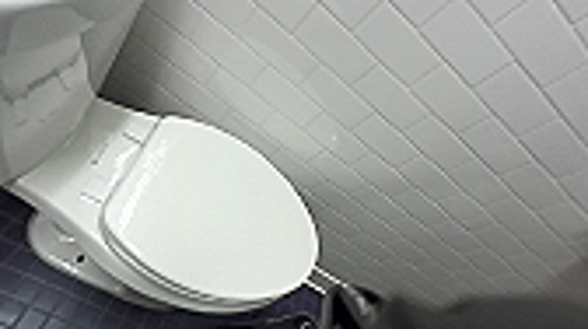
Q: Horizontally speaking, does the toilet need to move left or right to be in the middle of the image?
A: Right.
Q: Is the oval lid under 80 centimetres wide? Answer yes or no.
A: Yes.
